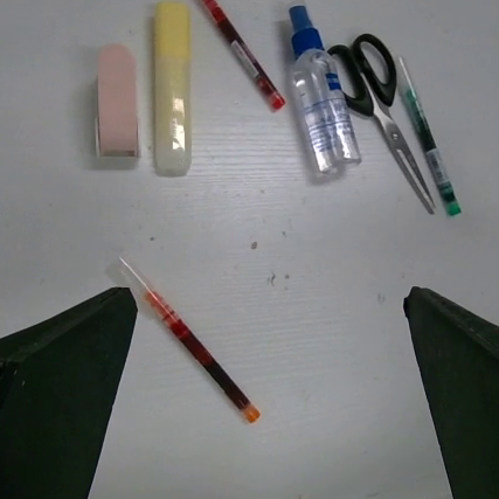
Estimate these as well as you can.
To set a block down between the scissors at column 374, row 97 and the red pen at column 247, row 59 in the image, which side of the red pen at column 247, row 59 should it go on, right or left? right
To approach the scissors at column 374, row 97 from its side facing toward the gripper, should you come in from the left or right, in the camera's view? left
